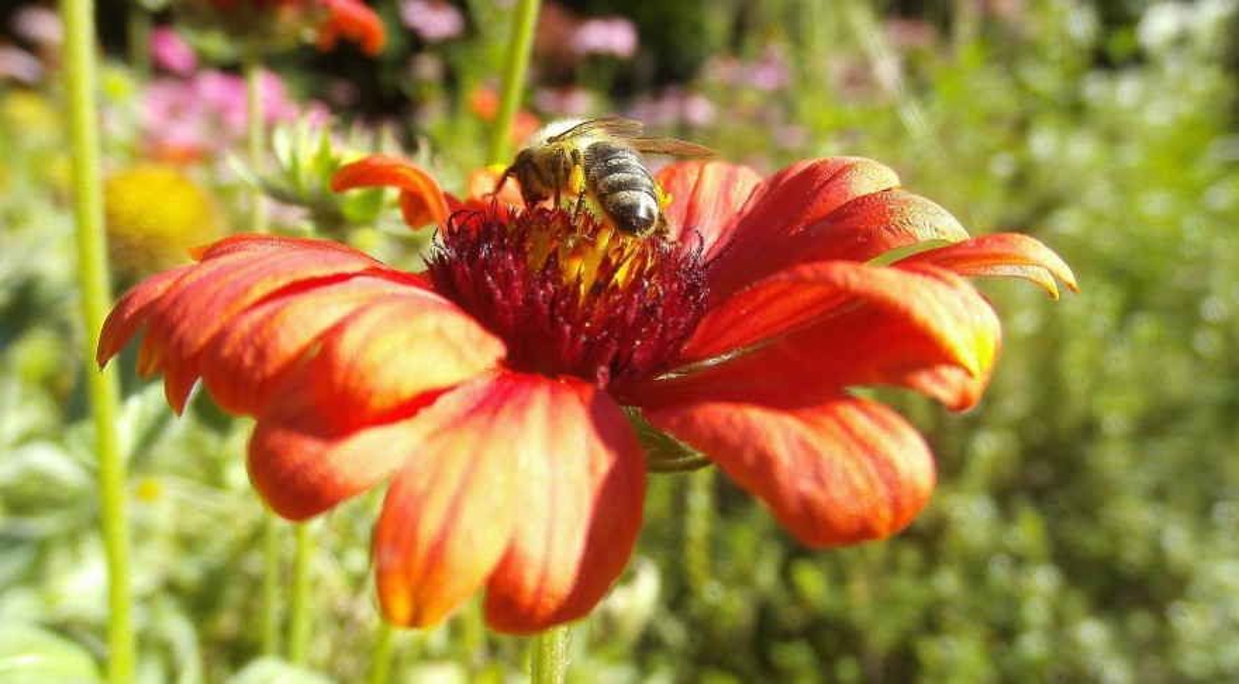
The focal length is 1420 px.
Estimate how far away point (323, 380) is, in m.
0.080
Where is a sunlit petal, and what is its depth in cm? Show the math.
Position in the image: (844, 338)
Endpoints: (638, 391), (996, 318)
Size in pixels = √((996 - 638)² + (391 - 318)²) = 365 px
Physical size ≈ 2.3 cm
Depth = focal length × physical size / size in pixels = 1420 × 2.3 / 365 = 8.9 cm
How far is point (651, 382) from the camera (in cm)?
10.3
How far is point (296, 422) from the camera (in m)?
0.079
